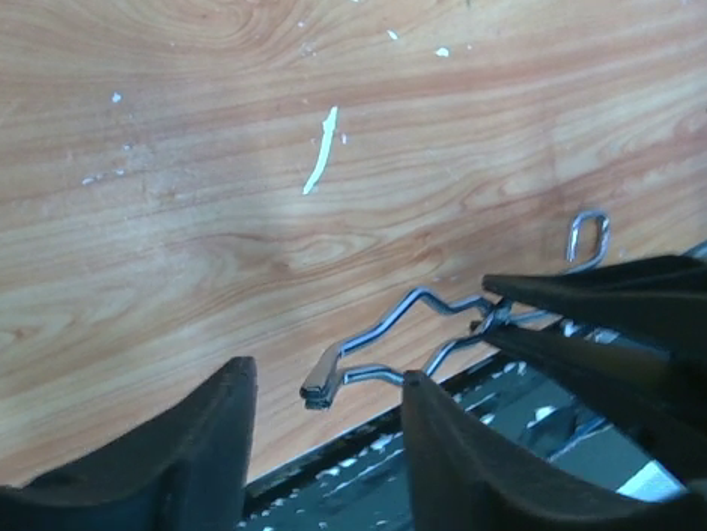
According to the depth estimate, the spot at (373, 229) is 23.4 cm from the camera.
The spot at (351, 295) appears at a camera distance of 23.1 cm.
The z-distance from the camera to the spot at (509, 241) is 28.1 cm.
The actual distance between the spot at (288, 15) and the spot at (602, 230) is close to 20.5 cm.
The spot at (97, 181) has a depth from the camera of 17.3 cm.
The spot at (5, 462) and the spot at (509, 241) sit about 22.2 cm from each other.
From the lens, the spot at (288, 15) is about 20.5 cm away.
